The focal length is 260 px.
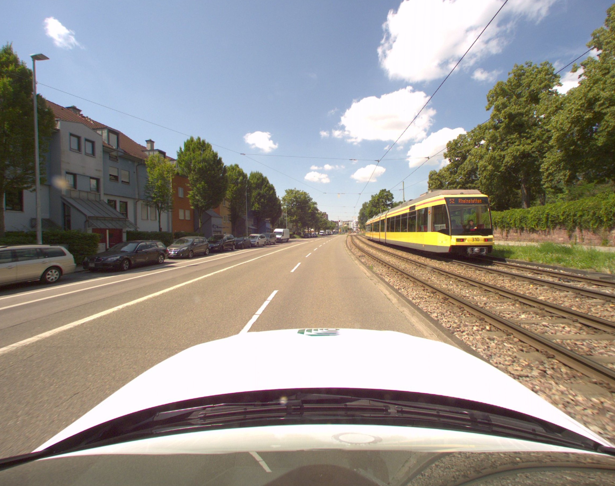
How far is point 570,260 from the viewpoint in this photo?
894 cm

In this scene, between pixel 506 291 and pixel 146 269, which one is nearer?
pixel 506 291

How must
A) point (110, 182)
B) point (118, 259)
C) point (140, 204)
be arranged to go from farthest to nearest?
point (140, 204) > point (110, 182) > point (118, 259)

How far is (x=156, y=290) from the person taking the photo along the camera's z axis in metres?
7.37

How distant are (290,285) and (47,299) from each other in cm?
644

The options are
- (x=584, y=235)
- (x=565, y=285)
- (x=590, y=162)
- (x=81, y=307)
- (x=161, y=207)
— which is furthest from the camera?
(x=161, y=207)

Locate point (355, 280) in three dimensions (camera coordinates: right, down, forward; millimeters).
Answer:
(1532, 1141, 8141)

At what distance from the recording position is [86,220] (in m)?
17.2

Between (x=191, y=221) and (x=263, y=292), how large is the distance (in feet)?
103

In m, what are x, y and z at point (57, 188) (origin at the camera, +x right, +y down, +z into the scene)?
(-16.64, -3.60, 17.61)

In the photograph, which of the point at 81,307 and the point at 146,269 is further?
the point at 146,269

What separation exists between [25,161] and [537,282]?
821 inches

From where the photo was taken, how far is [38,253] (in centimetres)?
1000

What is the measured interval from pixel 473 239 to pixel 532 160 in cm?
2090

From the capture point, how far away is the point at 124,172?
2328 cm

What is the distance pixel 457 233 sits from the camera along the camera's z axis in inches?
425

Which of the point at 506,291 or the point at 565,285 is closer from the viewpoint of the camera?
the point at 506,291

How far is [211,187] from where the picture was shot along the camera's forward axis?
29108 millimetres

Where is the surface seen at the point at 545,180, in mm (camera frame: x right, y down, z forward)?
(17955, -4641, 18721)

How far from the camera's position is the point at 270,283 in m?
7.98

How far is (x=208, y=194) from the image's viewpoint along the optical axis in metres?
29.2

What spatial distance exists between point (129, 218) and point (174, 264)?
11.8 metres

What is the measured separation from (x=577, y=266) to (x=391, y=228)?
43.7ft
